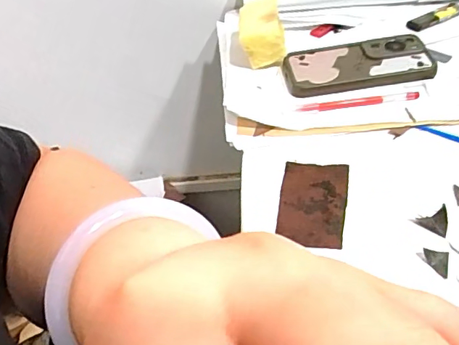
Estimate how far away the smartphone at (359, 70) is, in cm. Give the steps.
Edge pixels: (284, 76), (430, 54)
Actual size parallel to the image plane ≈ 16.5 cm
Size in the image = √((430 - 284)² + (76 - 54)²) = 148 px
Focal length ≈ 480 px
Depth = focal length · actual size / size in the image = 480 · 16.5 / 148 = 53.5 cm
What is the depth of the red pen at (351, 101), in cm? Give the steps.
Edge pixels: (296, 110), (420, 95)
Actual size parallel to the image plane ≈ 12.8 cm
Size in the image = √((420 - 296)² + (110 - 95)²) = 125 px
Depth = focal length · actual size / size in the image = 480 · 12.8 / 125 = 49.2 cm
